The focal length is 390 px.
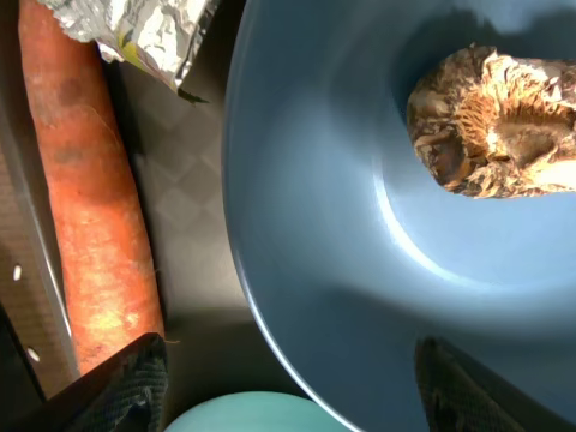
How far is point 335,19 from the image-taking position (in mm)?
114

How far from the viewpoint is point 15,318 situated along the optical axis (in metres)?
0.16

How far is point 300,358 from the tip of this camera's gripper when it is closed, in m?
0.01

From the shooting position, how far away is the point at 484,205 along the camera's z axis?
13.8 centimetres

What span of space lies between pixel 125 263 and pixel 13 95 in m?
0.06

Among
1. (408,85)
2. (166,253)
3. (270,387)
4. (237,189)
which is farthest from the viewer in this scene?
(270,387)

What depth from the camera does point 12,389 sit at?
0.15m

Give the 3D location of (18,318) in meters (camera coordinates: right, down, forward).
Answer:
(-0.108, 0.041, 0.157)

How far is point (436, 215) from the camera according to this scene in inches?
5.51

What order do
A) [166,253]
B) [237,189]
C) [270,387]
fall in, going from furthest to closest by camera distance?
[270,387], [166,253], [237,189]

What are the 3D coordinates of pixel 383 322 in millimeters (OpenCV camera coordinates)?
(35, 38, 140)

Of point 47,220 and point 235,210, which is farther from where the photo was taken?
point 47,220

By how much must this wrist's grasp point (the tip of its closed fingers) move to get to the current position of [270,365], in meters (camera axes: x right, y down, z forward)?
(-0.008, 0.030, 0.072)

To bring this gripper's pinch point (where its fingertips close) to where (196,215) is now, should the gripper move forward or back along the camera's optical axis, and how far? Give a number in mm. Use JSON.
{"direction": "forward", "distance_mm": 44}

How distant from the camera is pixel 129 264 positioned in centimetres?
12.3

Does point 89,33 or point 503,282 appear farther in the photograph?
point 503,282

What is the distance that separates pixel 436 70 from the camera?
4.24 inches

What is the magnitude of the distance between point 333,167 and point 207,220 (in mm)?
48

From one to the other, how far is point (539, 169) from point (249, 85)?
8.2cm

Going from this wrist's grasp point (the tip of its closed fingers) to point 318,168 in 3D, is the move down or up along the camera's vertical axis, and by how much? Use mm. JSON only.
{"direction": "up", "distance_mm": 49}

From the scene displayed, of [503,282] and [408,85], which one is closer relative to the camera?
[408,85]

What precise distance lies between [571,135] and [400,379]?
90 mm

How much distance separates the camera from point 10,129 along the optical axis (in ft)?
0.41

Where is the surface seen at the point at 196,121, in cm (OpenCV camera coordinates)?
(-2.9, -3.0, 12.5)

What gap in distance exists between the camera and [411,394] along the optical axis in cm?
12.9

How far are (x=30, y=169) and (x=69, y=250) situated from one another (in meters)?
0.04

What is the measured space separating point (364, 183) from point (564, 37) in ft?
0.24
